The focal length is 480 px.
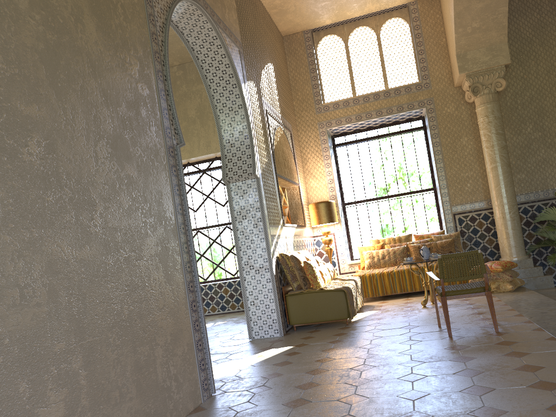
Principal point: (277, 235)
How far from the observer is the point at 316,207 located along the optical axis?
13.0 m

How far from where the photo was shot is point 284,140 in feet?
40.2

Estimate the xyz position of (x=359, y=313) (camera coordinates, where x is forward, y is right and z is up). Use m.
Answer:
(10.76, 1.82, -1.74)

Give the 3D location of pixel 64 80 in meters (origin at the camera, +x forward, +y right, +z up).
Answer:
(4.09, -1.82, 1.32)

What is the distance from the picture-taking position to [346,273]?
1390 centimetres

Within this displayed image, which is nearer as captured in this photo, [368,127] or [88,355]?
[88,355]

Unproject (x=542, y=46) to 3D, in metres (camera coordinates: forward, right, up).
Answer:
(12.60, 6.92, 4.94)

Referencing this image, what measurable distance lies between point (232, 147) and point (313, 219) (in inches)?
168

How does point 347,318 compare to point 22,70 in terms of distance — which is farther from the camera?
point 347,318

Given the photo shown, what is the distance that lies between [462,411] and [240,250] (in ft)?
19.4

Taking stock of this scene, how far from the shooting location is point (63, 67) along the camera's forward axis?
13.5 ft

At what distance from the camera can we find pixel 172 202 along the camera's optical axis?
223 inches

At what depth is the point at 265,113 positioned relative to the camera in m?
10.7

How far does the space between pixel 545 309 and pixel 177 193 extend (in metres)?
6.35

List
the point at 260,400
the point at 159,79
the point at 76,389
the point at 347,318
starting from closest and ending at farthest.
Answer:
the point at 76,389, the point at 260,400, the point at 159,79, the point at 347,318

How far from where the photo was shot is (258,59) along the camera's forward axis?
1096 cm

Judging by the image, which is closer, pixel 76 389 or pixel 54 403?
pixel 54 403

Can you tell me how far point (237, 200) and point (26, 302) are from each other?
20.7 ft

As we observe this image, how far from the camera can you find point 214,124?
49.0 ft

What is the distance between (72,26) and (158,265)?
2.41 metres

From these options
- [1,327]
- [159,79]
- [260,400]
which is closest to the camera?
[1,327]

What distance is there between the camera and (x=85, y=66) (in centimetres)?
442

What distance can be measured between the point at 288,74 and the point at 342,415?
38.6 feet
